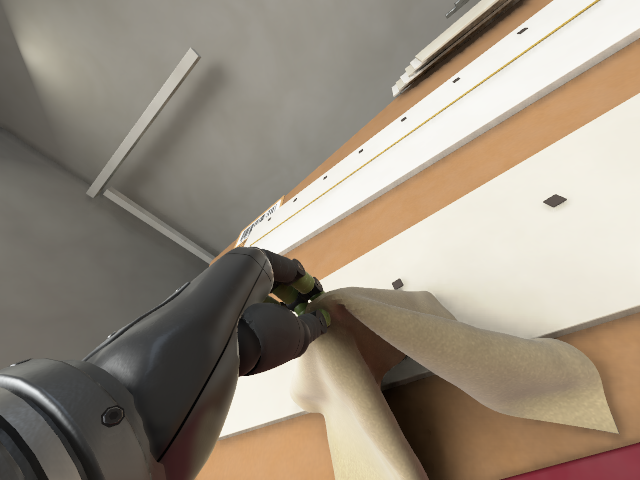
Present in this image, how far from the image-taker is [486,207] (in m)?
0.355

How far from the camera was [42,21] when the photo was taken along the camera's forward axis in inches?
50.73

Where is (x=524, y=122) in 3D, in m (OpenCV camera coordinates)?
(0.373, -0.214, 0.432)

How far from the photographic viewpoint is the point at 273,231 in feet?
3.071

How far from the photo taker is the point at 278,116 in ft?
5.337

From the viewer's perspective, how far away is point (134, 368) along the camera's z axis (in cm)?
6.0

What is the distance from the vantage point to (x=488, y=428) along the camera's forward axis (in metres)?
0.220

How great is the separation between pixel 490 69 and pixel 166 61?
67.28 inches

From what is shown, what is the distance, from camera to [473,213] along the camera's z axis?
1.194ft

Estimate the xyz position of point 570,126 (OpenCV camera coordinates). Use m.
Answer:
(0.384, -0.174, 0.363)

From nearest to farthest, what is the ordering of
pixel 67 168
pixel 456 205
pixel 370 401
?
pixel 370 401 < pixel 456 205 < pixel 67 168

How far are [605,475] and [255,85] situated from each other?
6.184ft

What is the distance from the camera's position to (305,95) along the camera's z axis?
5.157 feet

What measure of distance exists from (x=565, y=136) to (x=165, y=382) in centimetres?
51.9

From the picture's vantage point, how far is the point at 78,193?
167.4cm

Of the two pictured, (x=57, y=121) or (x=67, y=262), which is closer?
(x=67, y=262)

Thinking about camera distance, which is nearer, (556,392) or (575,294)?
(556,392)

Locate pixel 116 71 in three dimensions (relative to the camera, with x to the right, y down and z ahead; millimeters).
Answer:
(-1229, -1018, 1428)

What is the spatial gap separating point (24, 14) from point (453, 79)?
2188 mm

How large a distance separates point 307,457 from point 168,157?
1.981m

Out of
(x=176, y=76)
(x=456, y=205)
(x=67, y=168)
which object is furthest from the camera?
(x=67, y=168)

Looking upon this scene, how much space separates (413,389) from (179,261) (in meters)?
2.159

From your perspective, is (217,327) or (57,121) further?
(57,121)
